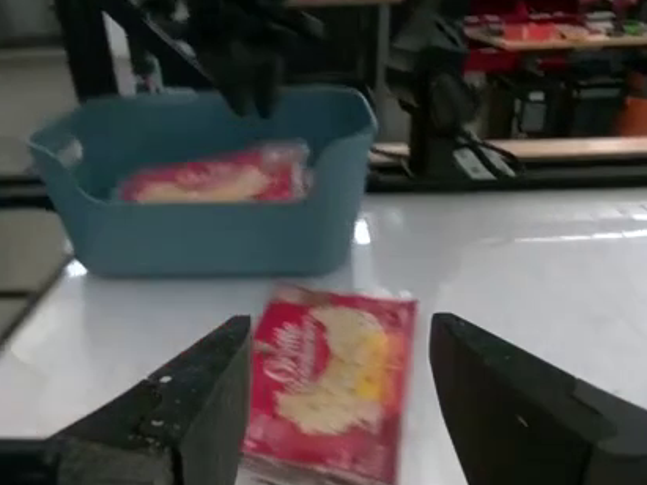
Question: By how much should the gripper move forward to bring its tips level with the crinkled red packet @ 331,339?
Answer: Still 0.184 meters.

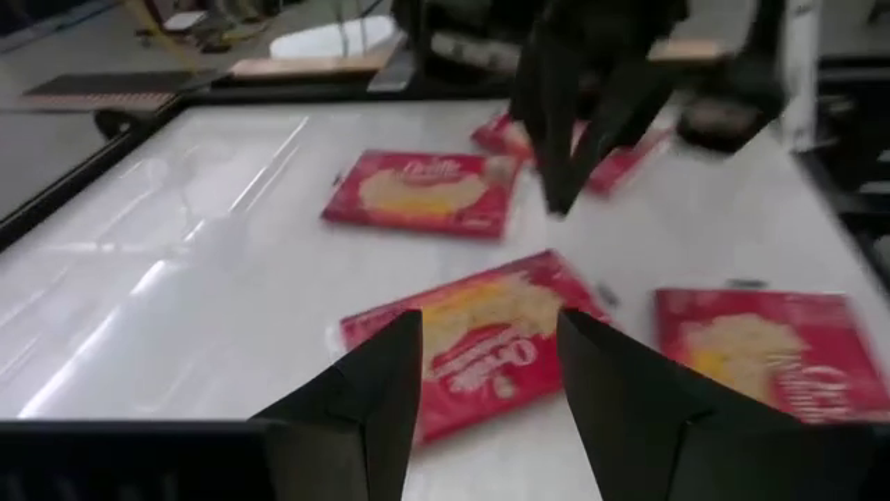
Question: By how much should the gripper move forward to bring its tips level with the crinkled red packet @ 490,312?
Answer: Still 0.159 meters.

